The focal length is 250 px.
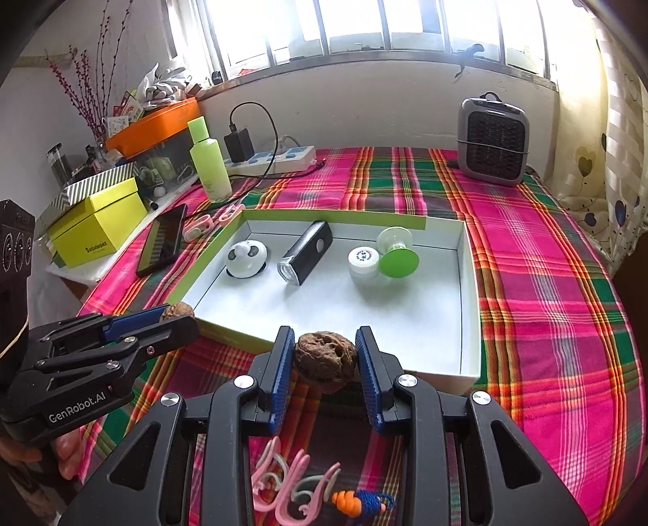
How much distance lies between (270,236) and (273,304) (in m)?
0.101

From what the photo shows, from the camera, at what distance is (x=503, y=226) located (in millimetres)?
237

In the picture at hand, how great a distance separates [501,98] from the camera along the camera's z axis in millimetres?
353

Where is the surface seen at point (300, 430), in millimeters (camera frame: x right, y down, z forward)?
(-14, 102, 136)

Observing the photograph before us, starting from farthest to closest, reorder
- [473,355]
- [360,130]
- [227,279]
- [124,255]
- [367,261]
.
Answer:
[360,130] > [124,255] > [227,279] > [367,261] > [473,355]

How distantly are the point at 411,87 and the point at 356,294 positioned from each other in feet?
1.656

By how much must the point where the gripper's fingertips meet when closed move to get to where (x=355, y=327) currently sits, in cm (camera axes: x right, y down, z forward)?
(2.4, 0.6, 5.5)

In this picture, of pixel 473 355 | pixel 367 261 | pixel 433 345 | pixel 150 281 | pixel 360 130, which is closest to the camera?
pixel 473 355

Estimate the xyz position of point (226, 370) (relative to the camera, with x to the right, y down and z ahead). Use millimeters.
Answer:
(-75, 77, 175)

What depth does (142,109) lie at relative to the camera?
0.367m

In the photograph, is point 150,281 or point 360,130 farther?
point 360,130

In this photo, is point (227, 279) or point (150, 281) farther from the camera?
point (150, 281)

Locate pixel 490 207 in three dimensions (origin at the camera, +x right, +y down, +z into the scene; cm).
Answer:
(22.3, -8.5, 26.7)

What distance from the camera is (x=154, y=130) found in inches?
15.97

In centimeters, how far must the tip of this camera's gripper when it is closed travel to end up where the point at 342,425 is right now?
6.2

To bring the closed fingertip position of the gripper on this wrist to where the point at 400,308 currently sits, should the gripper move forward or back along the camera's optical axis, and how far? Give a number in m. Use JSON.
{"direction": "forward", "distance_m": 0.060}

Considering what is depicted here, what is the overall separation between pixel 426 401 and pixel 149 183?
72.4 cm

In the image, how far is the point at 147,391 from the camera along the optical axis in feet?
0.539

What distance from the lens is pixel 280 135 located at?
56.6 cm

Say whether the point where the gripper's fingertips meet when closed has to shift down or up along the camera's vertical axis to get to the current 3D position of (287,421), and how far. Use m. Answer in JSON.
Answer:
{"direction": "down", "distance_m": 0.062}

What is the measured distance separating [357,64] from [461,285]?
20.52 inches

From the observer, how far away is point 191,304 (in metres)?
0.218

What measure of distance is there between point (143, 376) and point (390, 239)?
26.3 cm

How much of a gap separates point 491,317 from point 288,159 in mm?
403

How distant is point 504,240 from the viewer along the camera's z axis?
22.1 centimetres

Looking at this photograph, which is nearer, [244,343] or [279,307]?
[244,343]

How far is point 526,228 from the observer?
0.229m
